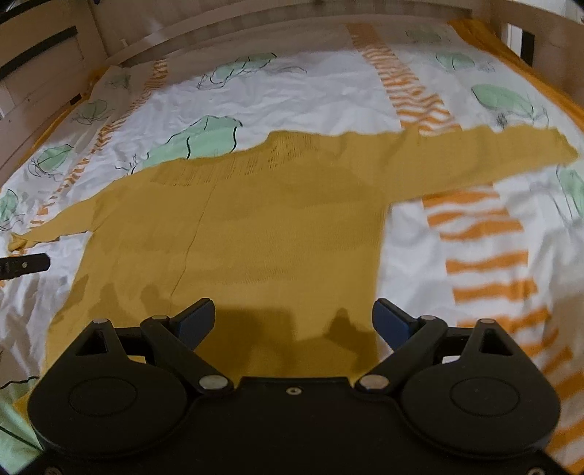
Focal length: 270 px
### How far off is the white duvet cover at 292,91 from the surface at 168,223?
373 millimeters

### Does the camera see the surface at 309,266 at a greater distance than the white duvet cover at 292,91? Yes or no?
no

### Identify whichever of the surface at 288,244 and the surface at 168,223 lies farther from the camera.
the surface at 168,223

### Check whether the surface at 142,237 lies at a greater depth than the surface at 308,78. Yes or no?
no

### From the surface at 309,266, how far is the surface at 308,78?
504 millimeters

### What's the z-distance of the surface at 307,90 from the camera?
493 millimeters

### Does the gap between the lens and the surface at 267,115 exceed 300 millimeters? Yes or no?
yes

